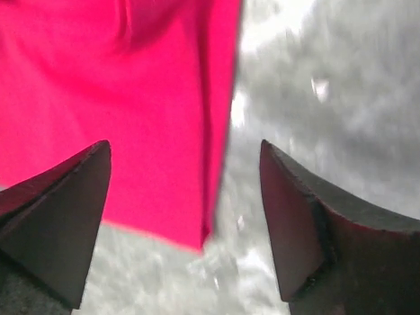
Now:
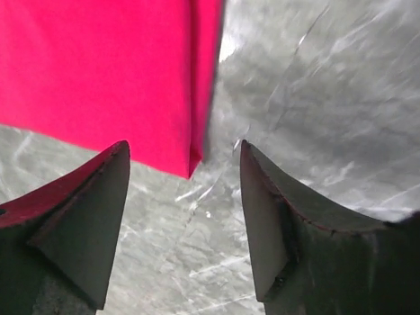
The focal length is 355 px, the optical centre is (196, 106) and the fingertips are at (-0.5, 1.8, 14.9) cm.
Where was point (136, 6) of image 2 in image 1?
[160, 115]
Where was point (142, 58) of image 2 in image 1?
[164, 151]
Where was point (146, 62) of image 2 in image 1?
[167, 154]
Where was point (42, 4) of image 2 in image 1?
[83, 107]
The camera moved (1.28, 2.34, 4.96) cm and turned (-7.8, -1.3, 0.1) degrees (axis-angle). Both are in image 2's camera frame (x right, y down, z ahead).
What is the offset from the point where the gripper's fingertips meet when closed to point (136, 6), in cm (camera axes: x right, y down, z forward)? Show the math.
Same point in image 1: (160, 115)
Lens distortion: small
Without the rotation = (160, 115) rotated by (7.8, 1.3, -0.1) degrees = (168, 67)
Parallax in y = 67 - 6 = 61 px
Pixels from centre = 67 - 106 = -39 px
Depth = (focal length * move down - pixels from centre * move ahead) / parallax = (355 * 2.34 - (-39) * 4.96) / 61 = (830.7 - (-193.44)) / 61 = 1024.14 / 61 = 16.8 cm
Right of the camera = (x - centre x) * depth / focal length = (136 - 196) * 16.8 / 355 = -2.8 cm
Down from the camera = (y - centre y) * depth / focal length = (6 - 106) * 16.8 / 355 = -4.7 cm
From the fingertips = (right, down, depth) - fingertips = (-2.8, -4.7, 16.8) - (-0.5, 1.8, 14.9) = (-2.3, -6.5, 1.9) cm
Between the fingers? no
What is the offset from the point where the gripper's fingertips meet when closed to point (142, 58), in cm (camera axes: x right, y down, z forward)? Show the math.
Same point in image 1: (164, 151)
Lens distortion: small
Without the rotation = (164, 151) rotated by (7.8, 1.3, -0.1) degrees = (172, 102)
Parallax in y = 102 - 58 = 44 px
Pixels from centre = 102 - 106 = -4 px
Depth = (focal length * move down - pixels from centre * move ahead) / parallax = (355 * 2.34 - (-4) * 4.96) / 44 = (830.7 - (-19.84)) / 44 = 850.54 / 44 = 19.3 cm
Right of the camera = (x - centre x) * depth / focal length = (142 - 196) * 19.3 / 355 = -2.9 cm
Down from the camera = (y - centre y) * depth / focal length = (58 - 106) * 19.3 / 355 = -2.6 cm
From the fingertips = (right, down, depth) - fingertips = (-2.9, -2.6, 19.3) - (-0.5, 1.8, 14.9) = (-2.4, -4.4, 4.4) cm
Between the fingers? no
